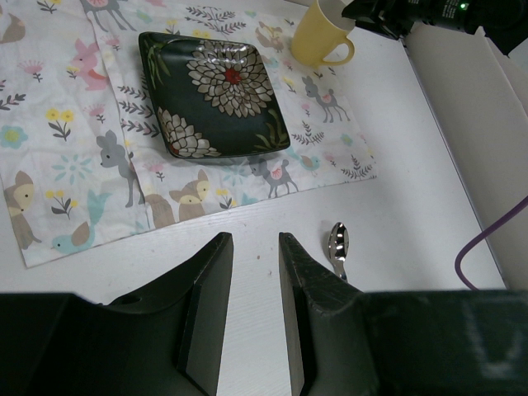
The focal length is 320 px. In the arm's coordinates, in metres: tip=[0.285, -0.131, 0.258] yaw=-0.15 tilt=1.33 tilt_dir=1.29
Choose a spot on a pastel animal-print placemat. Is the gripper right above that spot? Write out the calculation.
Pastel animal-print placemat: at (67, 157)
Where the gripper would land: (156, 299)
Offset right in the image ≈ -0.116 m
Offset up in the image ≈ 0.143 m
Image right, in the arm's axes = (cos(yaw), sin(yaw)) = (cos(-0.15), sin(-0.15)) = (0.989, -0.149)
Image up, in the arm's axes = (-sin(yaw), cos(yaw)) = (0.149, 0.989)
Move = offset right · image right + offset up · image up = -0.116 · (0.989, -0.149) + 0.143 · (0.149, 0.989) = (-0.093, 0.159) m
Goal = tip + move = (0.285, -0.131) + (-0.093, 0.159) = (0.192, 0.028) m
Length of the move = √((-0.093)² + 0.159²) = 0.184 m
Lined up (within 0.02 m)? 0.184 ≥ 0.02, so no
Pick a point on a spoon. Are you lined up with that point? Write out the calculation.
Spoon: at (337, 242)
Where the gripper would land: (156, 299)
Offset right in the image ≈ 0.243 m
Offset up in the image ≈ 0.090 m
Image right, in the arm's axes = (cos(yaw), sin(yaw)) = (cos(-0.15), sin(-0.15)) = (0.989, -0.149)
Image up, in the arm's axes = (-sin(yaw), cos(yaw)) = (0.149, 0.989)
Move = offset right · image right + offset up · image up = 0.243 · (0.989, -0.149) + 0.090 · (0.149, 0.989) = (0.254, 0.053) m
Goal = tip + move = (0.285, -0.131) + (0.254, 0.053) = (0.539, -0.078) m
Length of the move = √(0.254² + 0.053²) = 0.259 m
Lined up (within 0.02 m)? 0.259 ≥ 0.02, so no
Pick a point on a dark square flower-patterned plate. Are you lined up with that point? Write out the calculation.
Dark square flower-patterned plate: at (213, 94)
Where the gripper would land: (156, 299)
Offset right in the image ≈ 0.041 m
Offset up in the image ≈ 0.289 m
Image right, in the arm's axes = (cos(yaw), sin(yaw)) = (cos(-0.15), sin(-0.15)) = (0.989, -0.149)
Image up, in the arm's axes = (-sin(yaw), cos(yaw)) = (0.149, 0.989)
Move = offset right · image right + offset up · image up = 0.041 · (0.989, -0.149) + 0.289 · (0.149, 0.989) = (0.084, 0.280) m
Goal = tip + move = (0.285, -0.131) + (0.084, 0.280) = (0.369, 0.149) m
Length of the move = √(0.084² + 0.280²) = 0.292 m
Lined up (within 0.02 m)? 0.292 ≥ 0.02, so no
